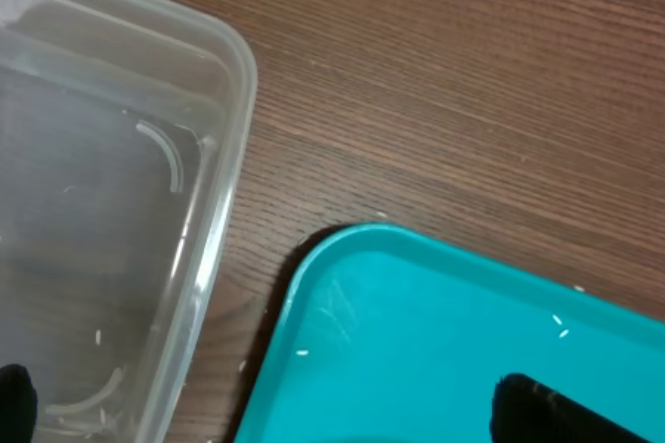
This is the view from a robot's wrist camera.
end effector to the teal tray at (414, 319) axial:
14.1 cm
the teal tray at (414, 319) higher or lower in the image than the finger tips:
higher
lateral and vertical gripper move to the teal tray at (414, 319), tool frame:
right by 8.2 cm, down by 9.0 cm
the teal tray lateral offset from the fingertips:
right by 8.2 cm
